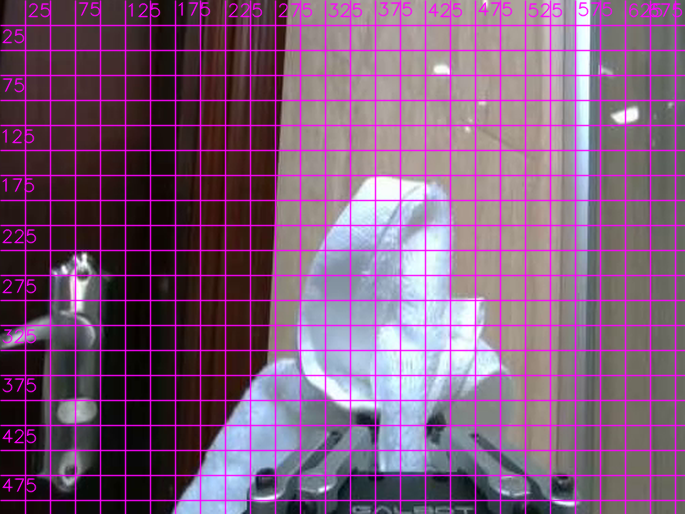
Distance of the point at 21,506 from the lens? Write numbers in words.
thirty-eight centimetres
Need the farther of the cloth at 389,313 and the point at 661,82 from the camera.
the point at 661,82
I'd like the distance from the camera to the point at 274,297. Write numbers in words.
forty-one centimetres
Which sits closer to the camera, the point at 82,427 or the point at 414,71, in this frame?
the point at 82,427
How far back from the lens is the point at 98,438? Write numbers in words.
forty-one centimetres
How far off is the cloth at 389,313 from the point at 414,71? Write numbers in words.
forty centimetres
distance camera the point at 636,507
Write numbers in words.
fifty-nine centimetres
